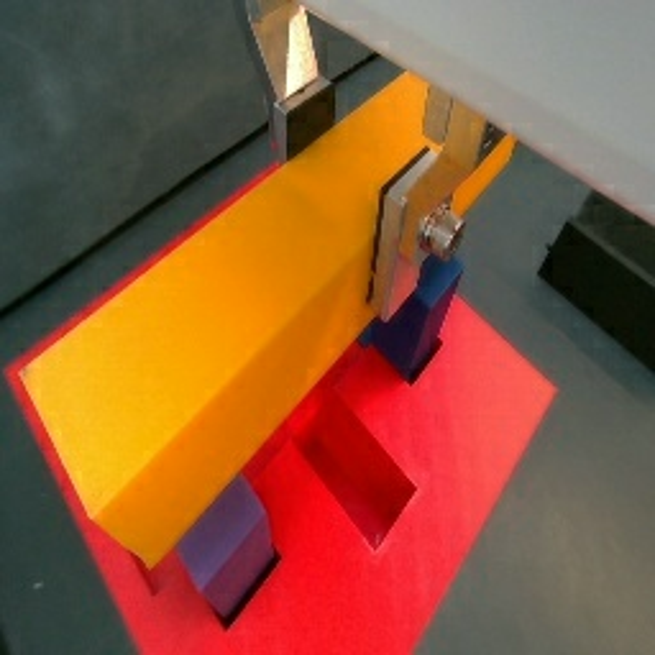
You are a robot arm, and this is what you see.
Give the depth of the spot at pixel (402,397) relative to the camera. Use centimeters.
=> 23.1 cm
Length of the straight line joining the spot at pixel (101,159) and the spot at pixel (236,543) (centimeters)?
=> 29.2 cm
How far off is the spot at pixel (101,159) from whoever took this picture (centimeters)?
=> 33.0 cm
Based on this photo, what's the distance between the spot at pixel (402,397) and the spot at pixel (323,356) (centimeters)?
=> 11.3 cm
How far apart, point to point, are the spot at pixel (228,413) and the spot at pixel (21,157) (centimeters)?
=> 30.7 cm
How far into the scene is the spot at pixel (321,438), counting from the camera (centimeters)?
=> 25.9 cm
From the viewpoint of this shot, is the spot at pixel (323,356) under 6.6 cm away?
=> No
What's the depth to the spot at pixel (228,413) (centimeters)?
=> 10.0 cm
